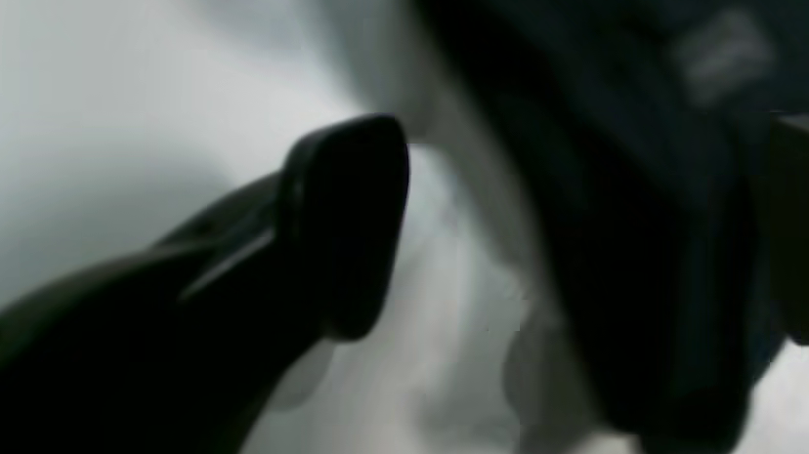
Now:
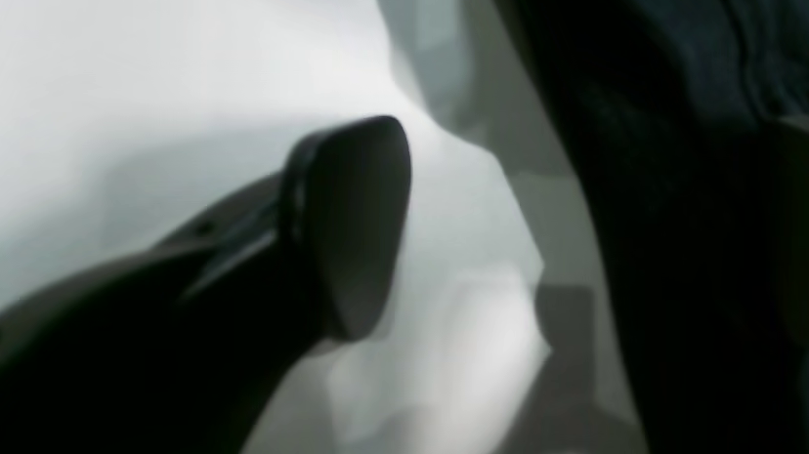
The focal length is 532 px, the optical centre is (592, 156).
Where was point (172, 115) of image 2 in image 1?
[203, 168]
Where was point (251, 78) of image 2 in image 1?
[254, 134]
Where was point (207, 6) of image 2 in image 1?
[216, 89]
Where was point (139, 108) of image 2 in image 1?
[181, 167]
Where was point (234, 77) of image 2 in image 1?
[242, 135]
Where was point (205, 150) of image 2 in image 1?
[229, 189]
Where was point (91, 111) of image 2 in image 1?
[150, 174]
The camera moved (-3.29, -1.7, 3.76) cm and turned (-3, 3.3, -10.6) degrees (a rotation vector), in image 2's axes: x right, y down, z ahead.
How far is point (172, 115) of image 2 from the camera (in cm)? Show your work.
Match in image 1: (203, 168)
Lens distortion: small
With the camera's turn undone = (203, 168) rotated by (3, -3.3, 10.6) degrees = (160, 62)
Disparity in y = 62 - 115 = -53 px
Pixels from centre = 62 - 156 = -94 px
Depth = (focal length × move down - pixels from centre × move ahead) / disparity = (532 × (-1.7) - (-94) × 3.76) / (-53) = (-904.4 - (-353.44)) / (-53) = -550.96 / (-53) = 10.4 cm
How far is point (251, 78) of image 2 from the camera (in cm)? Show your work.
Match in image 1: (254, 134)
Lens distortion: small
With the camera's turn undone = (254, 134) rotated by (3, -3.3, 10.6) degrees = (220, 37)
Disparity in y = 37 - 78 = -41 px
Pixels from centre = 37 - 156 = -119 px
Depth = (focal length × move down - pixels from centre × move ahead) / disparity = (532 × (-1.7) - (-119) × 3.76) / (-41) = (-904.4 - (-447.44)) / (-41) = -456.96 / (-41) = 11.1 cm
